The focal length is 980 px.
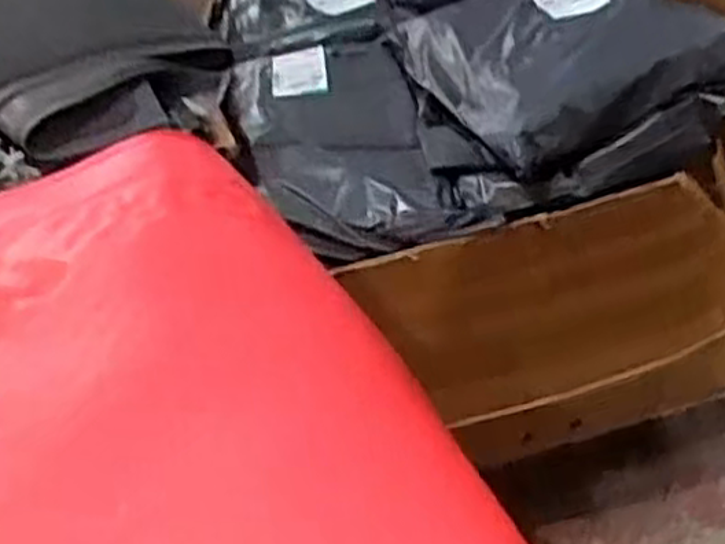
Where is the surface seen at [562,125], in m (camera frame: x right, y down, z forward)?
(0.227, -0.166, 1.102)

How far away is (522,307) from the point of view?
1.191 m

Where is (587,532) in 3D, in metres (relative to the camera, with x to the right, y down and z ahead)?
(0.347, 0.402, 1.498)

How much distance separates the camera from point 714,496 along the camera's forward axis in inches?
59.94

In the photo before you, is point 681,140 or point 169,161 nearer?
point 169,161

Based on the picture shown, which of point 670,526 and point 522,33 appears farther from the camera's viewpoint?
point 670,526

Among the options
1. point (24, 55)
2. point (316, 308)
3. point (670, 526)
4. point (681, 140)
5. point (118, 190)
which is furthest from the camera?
point (670, 526)

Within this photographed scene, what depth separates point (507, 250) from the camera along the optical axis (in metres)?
1.129

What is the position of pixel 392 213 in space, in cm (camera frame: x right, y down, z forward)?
(3.4, -6.6, 111.0)

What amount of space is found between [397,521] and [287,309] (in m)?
0.188

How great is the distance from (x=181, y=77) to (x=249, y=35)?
1.050 ft

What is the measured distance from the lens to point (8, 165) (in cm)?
98.5

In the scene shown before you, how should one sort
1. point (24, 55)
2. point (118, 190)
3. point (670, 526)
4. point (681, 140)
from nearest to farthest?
point (118, 190) → point (681, 140) → point (24, 55) → point (670, 526)

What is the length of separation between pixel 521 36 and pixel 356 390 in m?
0.691

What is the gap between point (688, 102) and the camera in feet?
3.695

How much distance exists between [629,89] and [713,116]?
0.100m

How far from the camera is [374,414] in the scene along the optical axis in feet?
2.278

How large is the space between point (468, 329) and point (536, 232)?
0.152m

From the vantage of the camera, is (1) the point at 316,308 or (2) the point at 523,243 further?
(2) the point at 523,243

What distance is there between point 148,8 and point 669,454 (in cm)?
104.2

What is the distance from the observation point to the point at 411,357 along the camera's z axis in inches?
47.14

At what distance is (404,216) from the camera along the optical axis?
3.629 ft

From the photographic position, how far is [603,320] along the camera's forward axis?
1.226 meters
